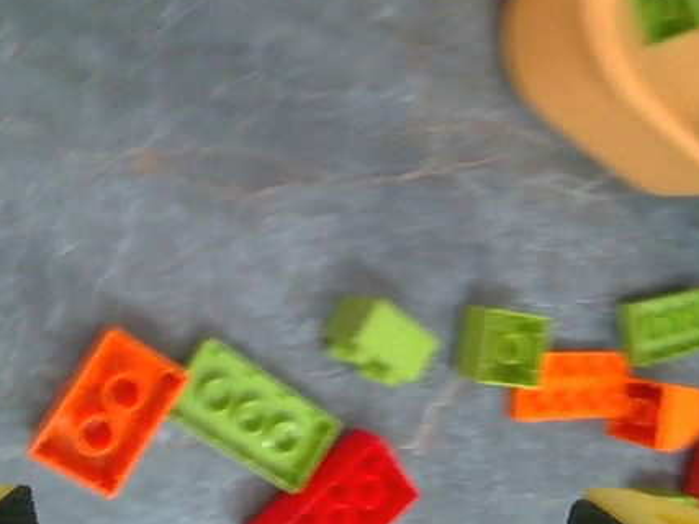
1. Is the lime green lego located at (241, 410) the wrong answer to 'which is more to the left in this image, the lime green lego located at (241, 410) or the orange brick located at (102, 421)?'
yes
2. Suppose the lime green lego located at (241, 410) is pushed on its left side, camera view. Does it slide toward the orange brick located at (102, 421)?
no
